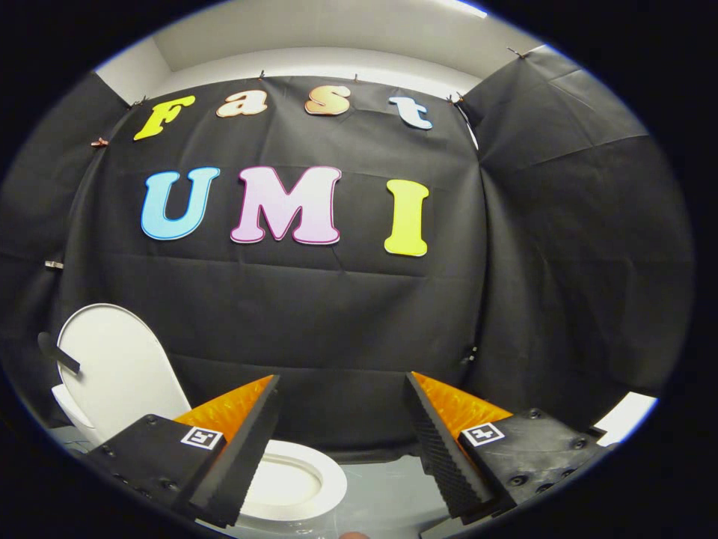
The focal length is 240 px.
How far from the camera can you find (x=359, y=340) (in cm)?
75.2

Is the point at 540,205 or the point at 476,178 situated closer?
the point at 540,205

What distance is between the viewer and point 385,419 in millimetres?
749

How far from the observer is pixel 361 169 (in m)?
0.806

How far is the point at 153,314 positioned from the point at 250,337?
1.292 feet

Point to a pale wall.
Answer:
(308, 62)

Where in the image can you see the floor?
(383, 487)

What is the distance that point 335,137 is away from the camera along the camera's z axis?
2.629 feet

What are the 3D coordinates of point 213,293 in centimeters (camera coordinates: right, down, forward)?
(-46.0, 8.2, 67.7)

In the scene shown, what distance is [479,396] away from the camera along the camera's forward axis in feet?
2.417

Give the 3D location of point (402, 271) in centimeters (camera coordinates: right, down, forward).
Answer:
(14.1, 0.6, 79.6)

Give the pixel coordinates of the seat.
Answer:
(298, 479)

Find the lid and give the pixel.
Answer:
(118,366)

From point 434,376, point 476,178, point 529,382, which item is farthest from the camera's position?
point 476,178

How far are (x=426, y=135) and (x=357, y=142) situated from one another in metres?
0.334

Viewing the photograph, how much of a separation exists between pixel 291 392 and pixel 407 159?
3.467 feet

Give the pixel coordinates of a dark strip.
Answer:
[57,352]

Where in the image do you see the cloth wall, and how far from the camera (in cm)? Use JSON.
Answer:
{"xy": [338, 314], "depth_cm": 74.6}

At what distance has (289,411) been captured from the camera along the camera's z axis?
27.18 inches

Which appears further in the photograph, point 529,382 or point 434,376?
point 434,376

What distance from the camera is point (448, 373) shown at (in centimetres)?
80.7

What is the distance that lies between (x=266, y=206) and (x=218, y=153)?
34.6 cm

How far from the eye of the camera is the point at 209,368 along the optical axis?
0.653 m
